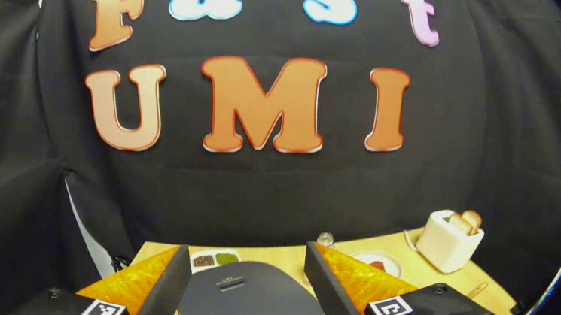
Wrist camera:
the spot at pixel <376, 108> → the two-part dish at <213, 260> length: 76.4 cm
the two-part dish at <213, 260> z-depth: 69.0 cm
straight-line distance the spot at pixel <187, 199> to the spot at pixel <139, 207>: 22.5 cm
